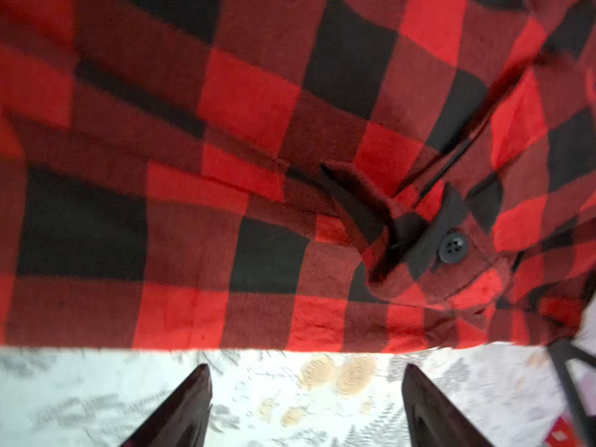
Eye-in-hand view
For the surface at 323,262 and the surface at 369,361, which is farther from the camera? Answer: Depth comparison of the surface at 323,262 and the surface at 369,361: the farther is the surface at 369,361.
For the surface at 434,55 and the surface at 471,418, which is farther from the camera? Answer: Depth comparison of the surface at 434,55 and the surface at 471,418: the farther is the surface at 471,418.
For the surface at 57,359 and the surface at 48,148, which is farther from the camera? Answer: Depth comparison of the surface at 57,359 and the surface at 48,148: the farther is the surface at 57,359.
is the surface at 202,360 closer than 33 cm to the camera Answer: yep
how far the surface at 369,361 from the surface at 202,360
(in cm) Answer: The surface at 369,361 and the surface at 202,360 are 12.7 cm apart.
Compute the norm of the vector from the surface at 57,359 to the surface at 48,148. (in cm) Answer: Measured in 3D, the distance from the surface at 57,359 to the surface at 48,148 is 8.9 cm.
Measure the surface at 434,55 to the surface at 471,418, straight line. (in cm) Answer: The distance of the surface at 434,55 from the surface at 471,418 is about 39.0 cm.
